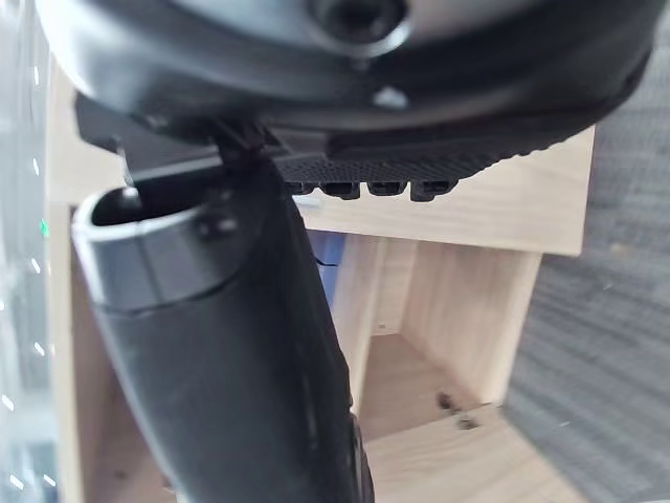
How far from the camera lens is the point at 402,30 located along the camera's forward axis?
0.132 feet

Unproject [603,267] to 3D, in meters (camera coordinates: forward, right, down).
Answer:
(0.645, 0.536, 0.020)

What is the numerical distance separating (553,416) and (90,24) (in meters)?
0.92

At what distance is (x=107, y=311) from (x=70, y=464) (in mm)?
484

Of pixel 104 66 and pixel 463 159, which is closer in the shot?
pixel 104 66

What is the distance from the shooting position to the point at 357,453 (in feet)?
0.25

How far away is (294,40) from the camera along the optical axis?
4.1cm

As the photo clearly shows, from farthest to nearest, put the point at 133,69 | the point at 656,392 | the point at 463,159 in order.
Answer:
1. the point at 656,392
2. the point at 463,159
3. the point at 133,69

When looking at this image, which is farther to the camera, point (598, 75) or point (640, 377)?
point (640, 377)

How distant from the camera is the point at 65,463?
358mm

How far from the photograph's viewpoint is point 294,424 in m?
0.05

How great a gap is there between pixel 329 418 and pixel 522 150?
0.06 meters

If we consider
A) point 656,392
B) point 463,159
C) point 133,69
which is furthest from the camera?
point 656,392

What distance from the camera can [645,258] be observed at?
586mm

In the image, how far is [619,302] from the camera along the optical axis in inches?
24.27

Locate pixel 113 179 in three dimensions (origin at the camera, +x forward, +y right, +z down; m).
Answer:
(0.290, -0.211, -0.072)

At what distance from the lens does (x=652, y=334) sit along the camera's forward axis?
567mm

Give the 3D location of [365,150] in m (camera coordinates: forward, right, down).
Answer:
(0.059, 0.004, -0.020)

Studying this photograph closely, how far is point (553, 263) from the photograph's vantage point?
0.73 meters

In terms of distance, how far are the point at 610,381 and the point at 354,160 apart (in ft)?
2.66

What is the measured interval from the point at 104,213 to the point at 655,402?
0.83 metres

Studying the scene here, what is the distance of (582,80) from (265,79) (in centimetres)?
4.8

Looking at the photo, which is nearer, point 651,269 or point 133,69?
point 133,69
